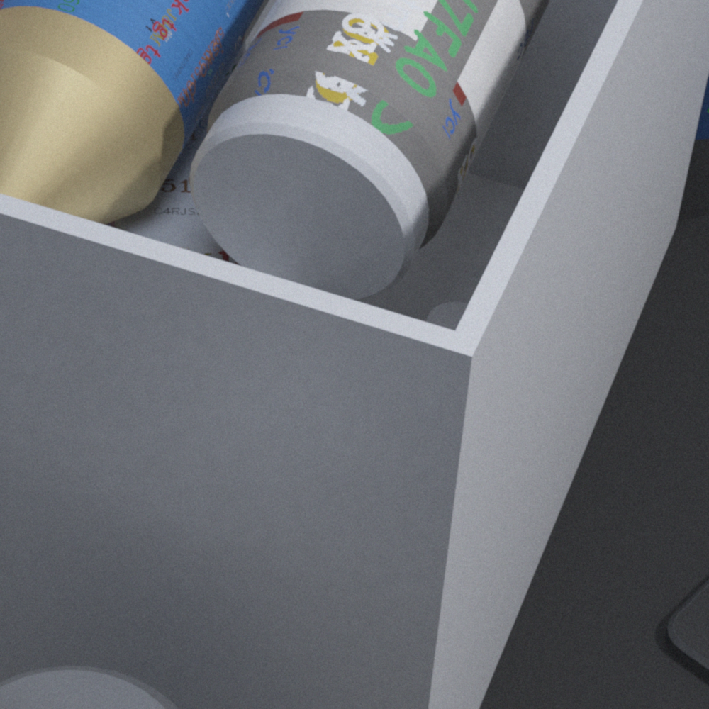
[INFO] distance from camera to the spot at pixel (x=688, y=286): 77.7 centimetres
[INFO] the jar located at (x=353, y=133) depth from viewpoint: 52.6 centimetres
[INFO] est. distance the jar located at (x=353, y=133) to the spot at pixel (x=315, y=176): 1.5 centimetres
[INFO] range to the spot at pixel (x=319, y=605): 52.4 centimetres
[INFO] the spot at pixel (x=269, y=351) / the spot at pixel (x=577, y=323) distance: 15.6 centimetres
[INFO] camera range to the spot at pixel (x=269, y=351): 46.5 centimetres
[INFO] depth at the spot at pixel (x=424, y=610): 50.9 centimetres
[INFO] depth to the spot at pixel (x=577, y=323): 59.7 centimetres
